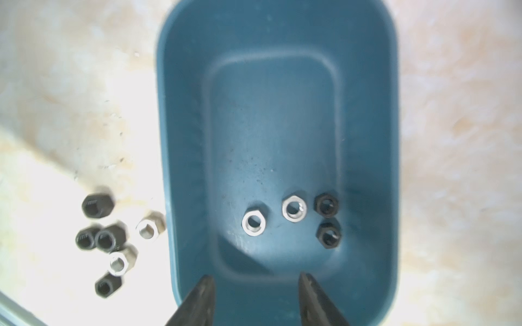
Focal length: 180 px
Question: up or down, gripper frame, gripper line to the dark teal storage box near (268, 113), how far
[cm] Round it. Spell it out.
Answer: six centimetres up

Question: How far forward along the gripper's pointing direction does the dark teal storage box near (268, 113) sit relative to the gripper's fingertips? [cm] Round it. Spell it out.
Answer: thirteen centimetres

Question: Determine the left-right offset of the dark teal storage box near (268, 113) from the fingertips. [cm] Round it. Spell it out.
Answer: one centimetre right

